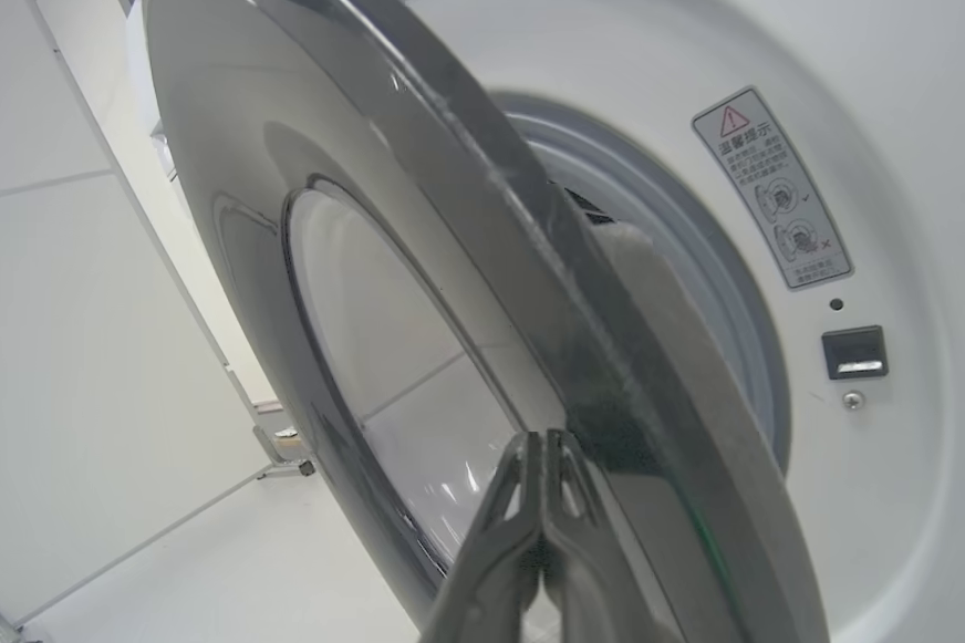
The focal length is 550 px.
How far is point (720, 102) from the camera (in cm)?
21.6
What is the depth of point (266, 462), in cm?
223.2
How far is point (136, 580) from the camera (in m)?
1.725
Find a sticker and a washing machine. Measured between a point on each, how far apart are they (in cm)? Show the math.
Sticker: at (740, 133), depth ~ 21.7 cm
Washing machine: at (746, 221), depth ~ 23.2 cm
Difference across the image ~ 3.3 cm
Depth difference = 23.2 - 21.7 = 1.5 cm
Total distance = sqrt(difference across the image**2 + depth difference**2) = sqrt(3.3**2 + 1.5**2) = 3.6 cm
